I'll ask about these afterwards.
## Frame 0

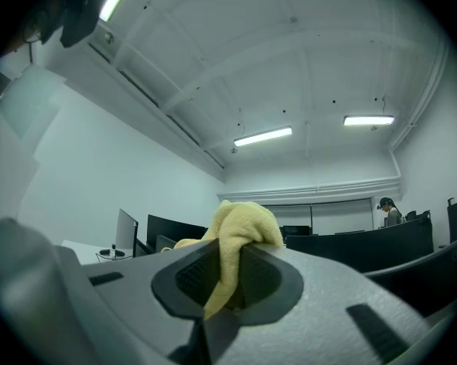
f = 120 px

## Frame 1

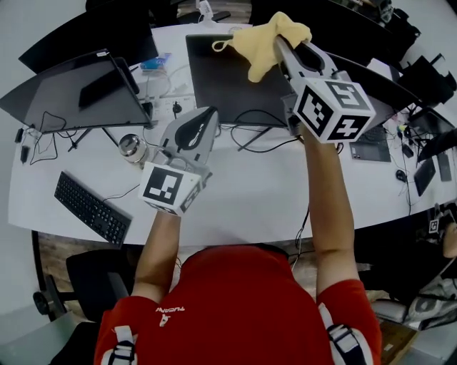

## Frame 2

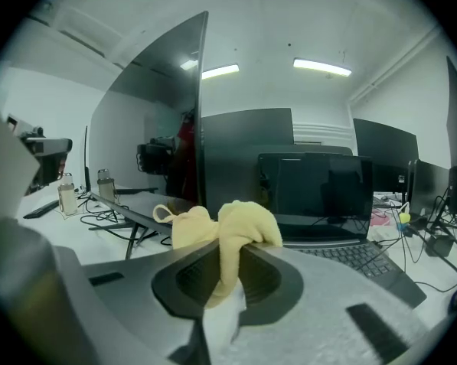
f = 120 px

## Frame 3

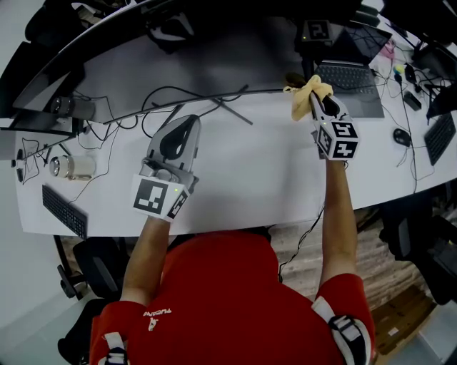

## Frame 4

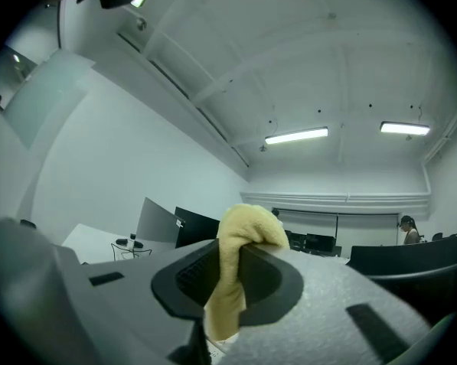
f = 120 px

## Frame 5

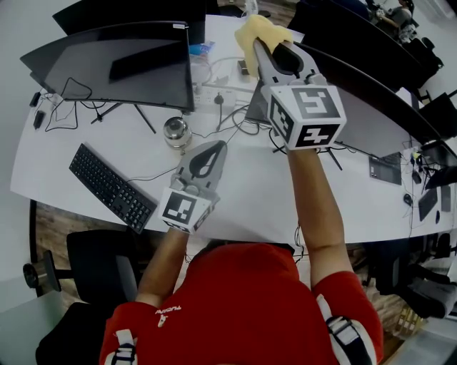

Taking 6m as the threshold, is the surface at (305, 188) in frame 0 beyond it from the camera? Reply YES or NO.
NO
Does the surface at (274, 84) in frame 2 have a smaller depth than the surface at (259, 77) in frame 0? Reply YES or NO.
NO
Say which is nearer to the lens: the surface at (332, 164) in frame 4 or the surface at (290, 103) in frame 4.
surface at (290, 103) in frame 4
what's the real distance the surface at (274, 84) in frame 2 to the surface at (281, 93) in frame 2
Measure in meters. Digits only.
0.33
